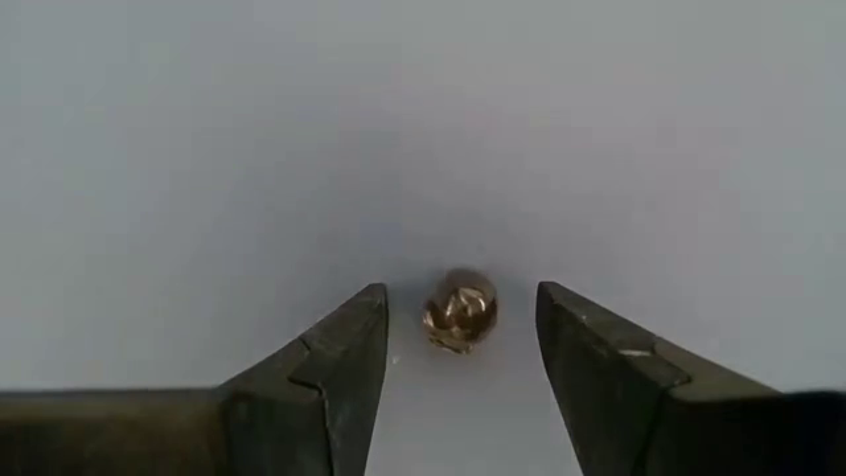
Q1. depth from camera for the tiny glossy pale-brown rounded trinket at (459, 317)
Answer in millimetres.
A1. about 102 mm

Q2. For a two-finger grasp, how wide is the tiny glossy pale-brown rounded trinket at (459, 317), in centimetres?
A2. about 1.6 cm

